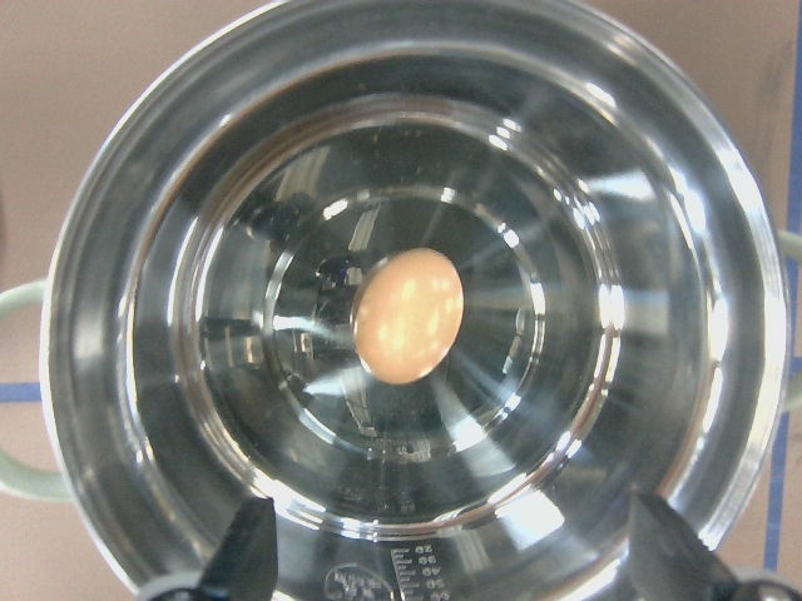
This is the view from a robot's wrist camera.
**Find the true width of the egg.**
It's about 4.8 cm across.

